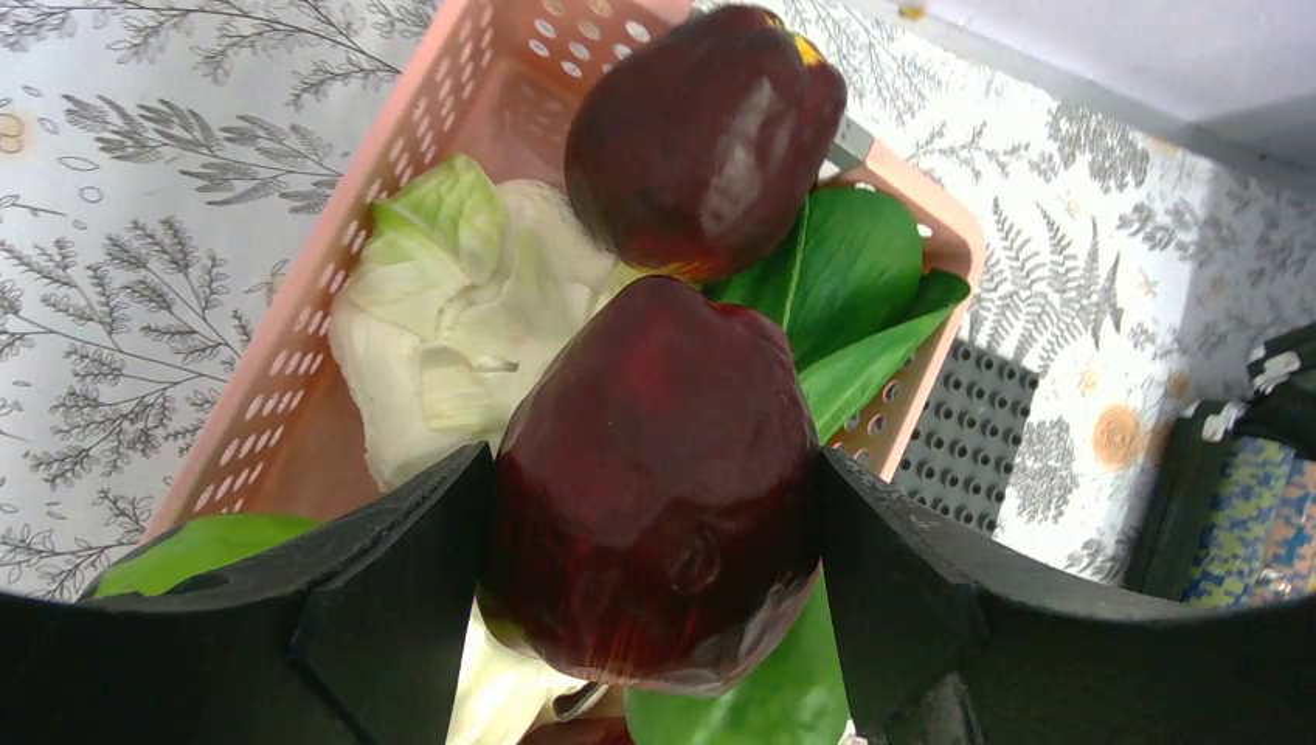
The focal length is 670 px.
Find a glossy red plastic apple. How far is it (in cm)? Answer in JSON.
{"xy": [655, 544], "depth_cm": 11.2}
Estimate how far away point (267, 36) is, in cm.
25.4
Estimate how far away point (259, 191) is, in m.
0.256
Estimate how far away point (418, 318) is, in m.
0.197
